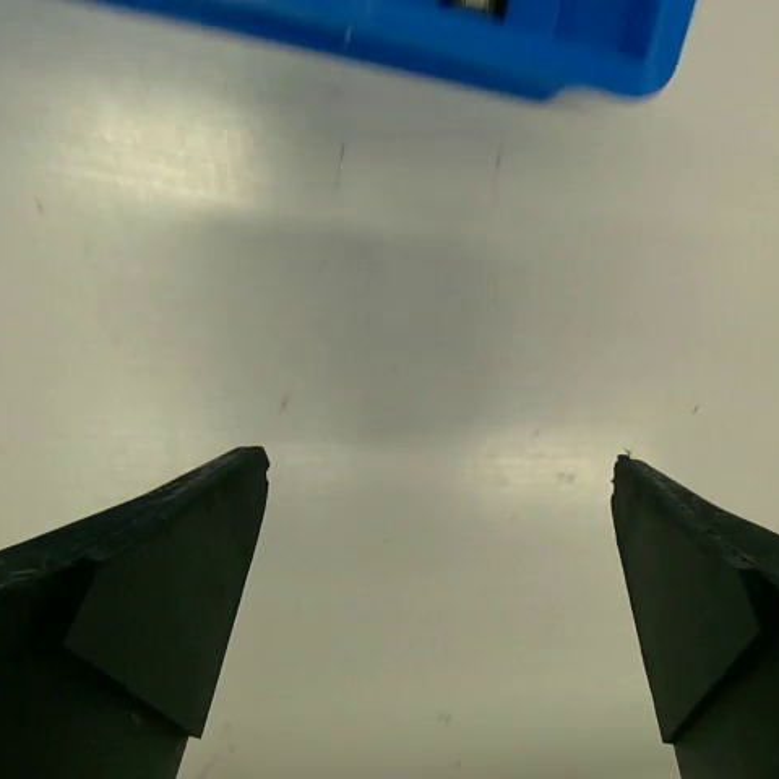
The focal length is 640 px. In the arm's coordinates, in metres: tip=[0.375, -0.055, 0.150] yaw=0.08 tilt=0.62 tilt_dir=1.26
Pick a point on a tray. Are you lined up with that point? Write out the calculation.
Tray: pixel (430, 36)
Where the gripper would land, going straight down: (366, 337)
Offset right in the picture ~ 0.011 m
Offset up in the picture ~ 0.101 m
Picture right, in the arm's axes = (cos(yaw), sin(yaw)) = (cos(0.08), sin(0.08)) = (0.997, 0.080)
Picture up, in the arm's axes = (-sin(yaw), cos(yaw)) = (-0.080, 0.997)
Move = offset right * picture right + offset up * picture up = 0.011 * (0.997, 0.080) + 0.101 * (-0.080, 0.997) = (0.003, 0.102) m
New position = tip + move = (0.375, -0.055) + (0.003, 0.102) = (0.378, 0.047) m
Distance to move = sqrt(0.003**2 + 0.102**2) = 0.102 m
Lined up (within 0.02 m)? 0.102 >= 0.02, so no
